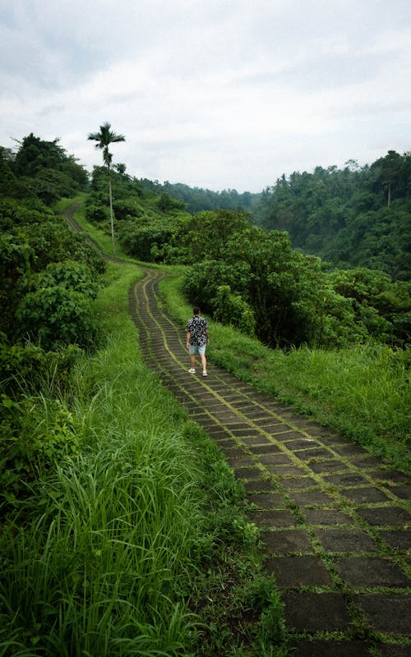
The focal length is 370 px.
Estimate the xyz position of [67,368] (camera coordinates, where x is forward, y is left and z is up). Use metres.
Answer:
(4.62, 1.71, -0.49)

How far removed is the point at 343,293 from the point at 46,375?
1303cm

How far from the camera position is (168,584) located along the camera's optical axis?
2.13 meters

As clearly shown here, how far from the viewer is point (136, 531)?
2309mm

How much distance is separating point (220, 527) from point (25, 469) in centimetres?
141

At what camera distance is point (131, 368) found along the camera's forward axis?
238 inches

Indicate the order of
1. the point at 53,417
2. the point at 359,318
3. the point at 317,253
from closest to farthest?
the point at 53,417 → the point at 359,318 → the point at 317,253

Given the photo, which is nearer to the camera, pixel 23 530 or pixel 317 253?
pixel 23 530

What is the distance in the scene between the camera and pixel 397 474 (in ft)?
10.5

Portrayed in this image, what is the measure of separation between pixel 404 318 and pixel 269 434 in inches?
456

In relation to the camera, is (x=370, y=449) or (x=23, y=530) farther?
(x=370, y=449)

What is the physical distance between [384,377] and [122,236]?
27099 millimetres

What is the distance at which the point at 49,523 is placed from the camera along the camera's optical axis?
7.69 ft

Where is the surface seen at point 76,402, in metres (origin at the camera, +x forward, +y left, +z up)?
(3.51, 1.21, -0.70)

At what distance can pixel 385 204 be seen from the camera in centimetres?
5059

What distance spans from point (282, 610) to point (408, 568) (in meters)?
0.84

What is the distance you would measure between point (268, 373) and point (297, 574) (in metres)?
4.12

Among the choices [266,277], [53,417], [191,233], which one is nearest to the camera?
[53,417]

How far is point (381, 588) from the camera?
2.09 metres

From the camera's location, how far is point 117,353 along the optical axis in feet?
24.1

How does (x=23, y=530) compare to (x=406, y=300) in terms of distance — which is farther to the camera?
(x=406, y=300)

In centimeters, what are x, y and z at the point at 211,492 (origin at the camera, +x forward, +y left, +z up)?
(301, -5, -132)

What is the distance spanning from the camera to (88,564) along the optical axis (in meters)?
1.97
